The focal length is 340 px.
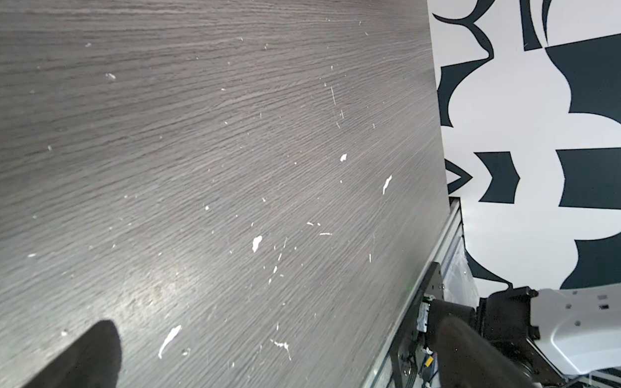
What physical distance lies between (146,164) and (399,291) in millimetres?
376

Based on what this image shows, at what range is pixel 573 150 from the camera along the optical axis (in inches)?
23.92

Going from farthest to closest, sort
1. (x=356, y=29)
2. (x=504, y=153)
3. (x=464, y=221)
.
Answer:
(x=464, y=221) > (x=504, y=153) > (x=356, y=29)

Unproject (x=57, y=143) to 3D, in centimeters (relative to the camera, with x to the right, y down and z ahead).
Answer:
(-10.4, -1.9, 12.6)

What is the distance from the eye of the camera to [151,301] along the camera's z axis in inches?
6.56

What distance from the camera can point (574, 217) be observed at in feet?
2.117

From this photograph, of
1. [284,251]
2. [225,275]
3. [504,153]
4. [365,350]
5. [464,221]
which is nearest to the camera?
[225,275]

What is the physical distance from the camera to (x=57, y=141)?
0.126 meters

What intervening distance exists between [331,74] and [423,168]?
0.286 m

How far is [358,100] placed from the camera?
35.4 cm

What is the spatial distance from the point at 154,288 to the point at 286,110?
0.483 feet

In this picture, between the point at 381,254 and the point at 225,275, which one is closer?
the point at 225,275

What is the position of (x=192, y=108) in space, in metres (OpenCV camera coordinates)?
(-0.067, -0.046, 0.180)

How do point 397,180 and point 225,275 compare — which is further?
point 397,180

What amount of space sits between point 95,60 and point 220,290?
13.6 centimetres

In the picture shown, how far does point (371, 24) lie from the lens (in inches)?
14.91

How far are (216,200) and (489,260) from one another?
2.299 ft

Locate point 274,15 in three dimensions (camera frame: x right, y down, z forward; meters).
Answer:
(-0.027, -0.125, 0.235)

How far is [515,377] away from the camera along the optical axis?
8.2cm

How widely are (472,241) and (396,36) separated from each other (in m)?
0.471

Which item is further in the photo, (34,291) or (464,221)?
(464,221)

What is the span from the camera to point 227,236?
8.15 inches

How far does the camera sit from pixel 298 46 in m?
0.262
